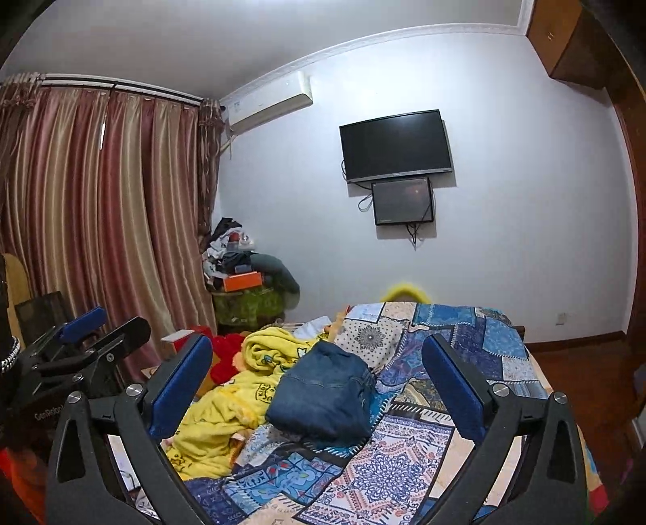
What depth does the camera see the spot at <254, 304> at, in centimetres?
176.1
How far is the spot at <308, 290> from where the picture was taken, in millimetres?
2002
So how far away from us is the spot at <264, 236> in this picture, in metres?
2.108
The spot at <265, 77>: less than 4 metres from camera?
Yep
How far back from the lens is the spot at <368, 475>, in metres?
0.314
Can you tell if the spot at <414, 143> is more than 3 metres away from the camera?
Nope
